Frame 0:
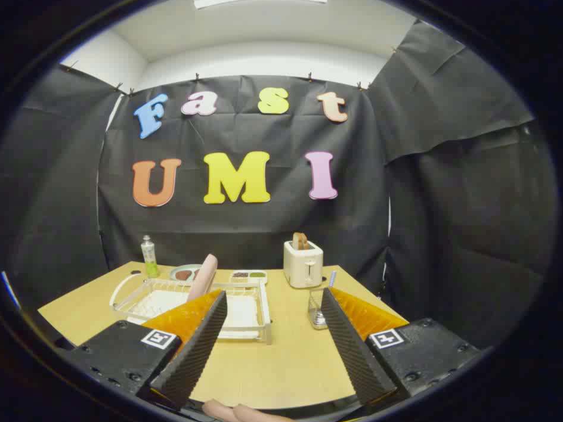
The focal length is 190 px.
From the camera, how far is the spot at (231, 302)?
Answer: approx. 52.4 cm
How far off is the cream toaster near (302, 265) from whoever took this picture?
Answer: approx. 66.3 cm
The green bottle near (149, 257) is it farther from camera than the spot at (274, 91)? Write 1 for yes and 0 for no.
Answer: 0
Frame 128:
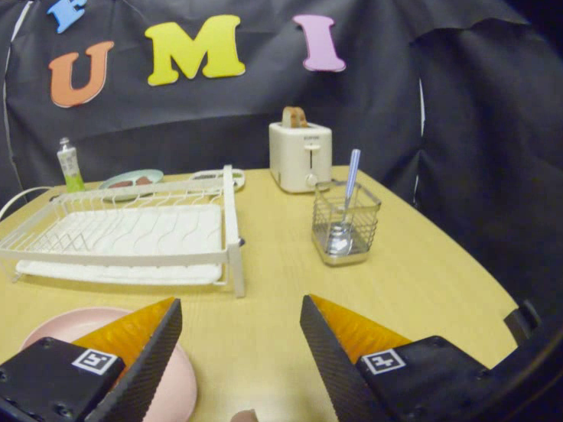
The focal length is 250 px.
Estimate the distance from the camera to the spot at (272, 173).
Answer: approx. 69.0 cm
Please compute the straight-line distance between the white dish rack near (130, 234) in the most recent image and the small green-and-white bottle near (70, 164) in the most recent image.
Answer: approx. 39.5 cm
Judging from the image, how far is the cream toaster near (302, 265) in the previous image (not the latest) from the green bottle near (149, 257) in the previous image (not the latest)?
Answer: approx. 63.8 cm
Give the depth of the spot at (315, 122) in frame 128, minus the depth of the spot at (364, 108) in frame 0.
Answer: -22.1 cm
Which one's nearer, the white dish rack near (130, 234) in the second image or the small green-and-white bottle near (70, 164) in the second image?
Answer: the white dish rack
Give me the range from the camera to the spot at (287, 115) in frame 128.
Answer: approx. 59.5 cm
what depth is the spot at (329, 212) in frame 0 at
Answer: approx. 102.9 cm
